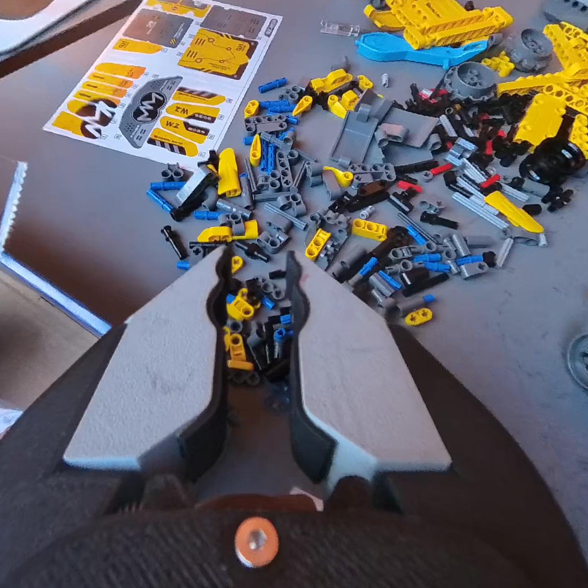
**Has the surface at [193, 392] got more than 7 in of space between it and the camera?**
no

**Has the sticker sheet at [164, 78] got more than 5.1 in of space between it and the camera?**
yes

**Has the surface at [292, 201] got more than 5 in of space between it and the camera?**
yes

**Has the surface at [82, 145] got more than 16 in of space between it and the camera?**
no

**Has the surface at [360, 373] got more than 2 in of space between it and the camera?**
yes

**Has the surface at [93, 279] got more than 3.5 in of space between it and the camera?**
yes

